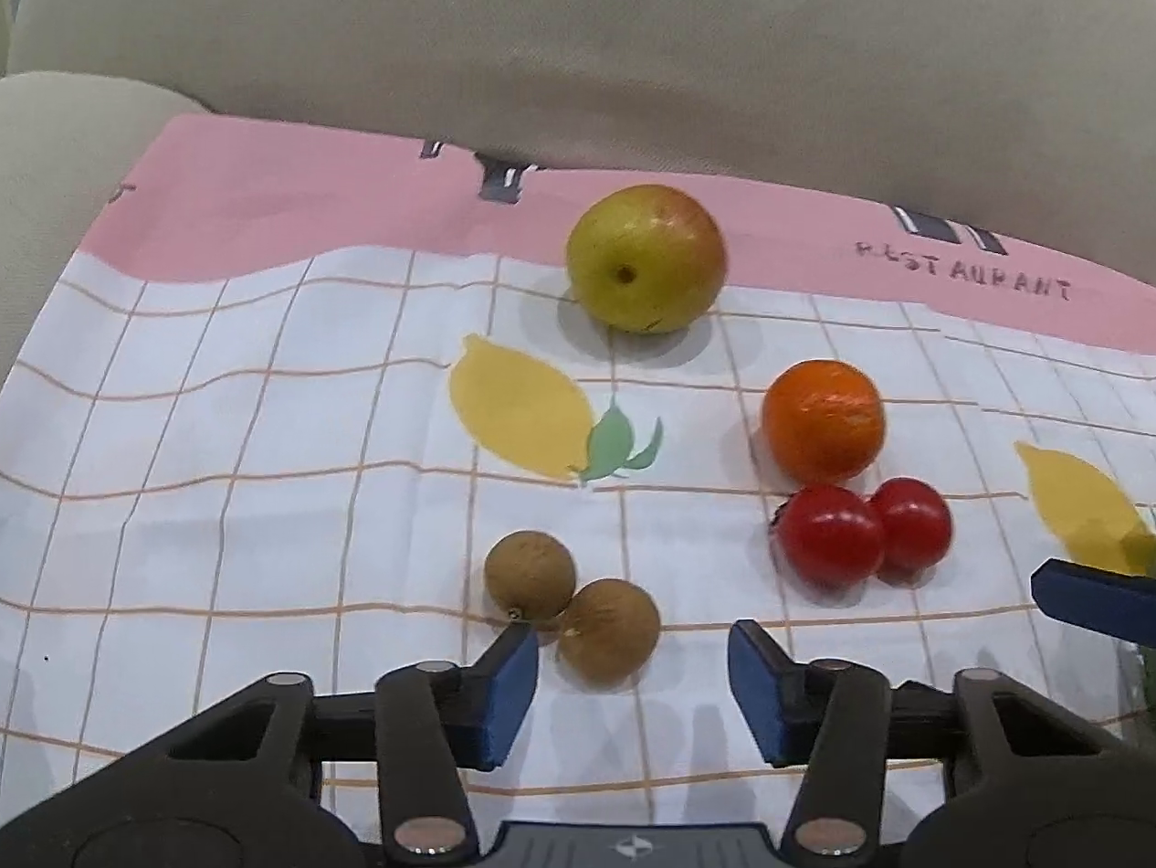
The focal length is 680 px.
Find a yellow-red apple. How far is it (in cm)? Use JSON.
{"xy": [646, 259], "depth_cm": 24.1}
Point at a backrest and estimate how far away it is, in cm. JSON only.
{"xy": [630, 30], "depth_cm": 34.2}
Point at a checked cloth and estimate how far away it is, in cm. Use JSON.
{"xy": [265, 432], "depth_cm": 22.0}
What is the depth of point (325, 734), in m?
0.093
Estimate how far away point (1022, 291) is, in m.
0.366
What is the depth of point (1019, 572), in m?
0.231
